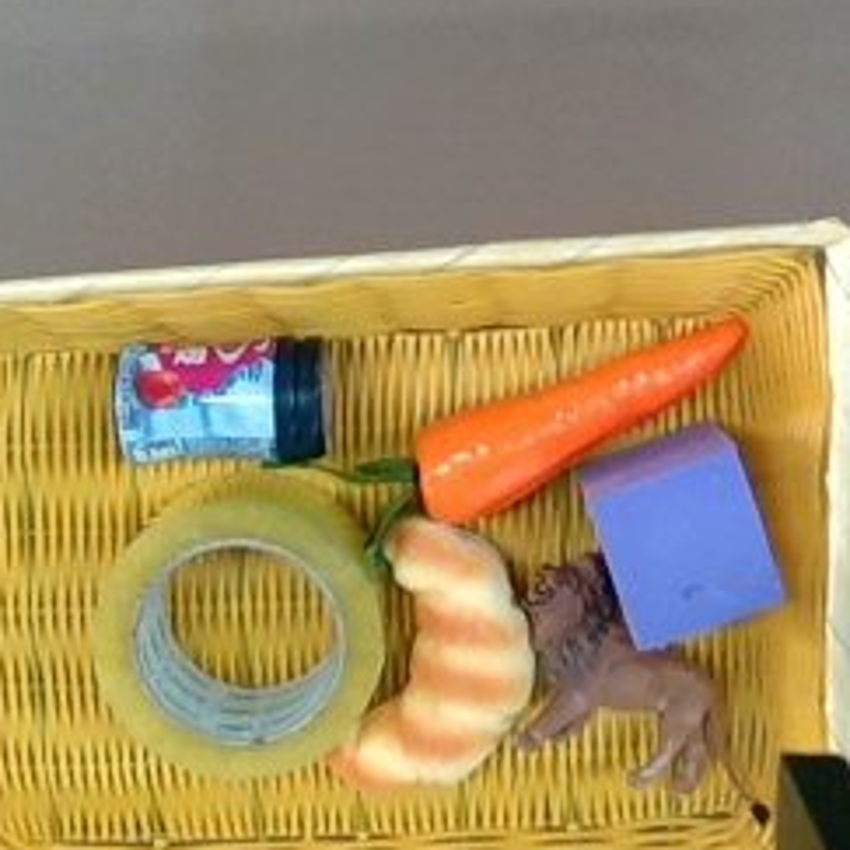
Operator: With y pointing up, when moving the mouse from the striped croissant toy to the purple block at (669, 498), is the vertical offset positive or negative?
Robot: Positive
Operator: Which side of the purple block at (669, 498), right or left from the camera's view, can a gripper come in from sideways with no risk of bumping the orange carrot?
Robot: Right
Operator: If this photo were flipped left to right, which half would the purple block at (669, 498) appear in, left or right?
Robot: Left
Operator: Would you be wrong to say the tape is in neither the centre nor the right of the picture?
Robot: No
Operator: If the tape started tipping sideways toward the orange carrot, which side of the tape, left or right as the camera sees it, would need a brace?
Robot: Right
Operator: A curtain is raised over the photo from its bottom edge. Which of the striped croissant toy or the purple block at (669, 498) gets covered first?
Robot: The striped croissant toy
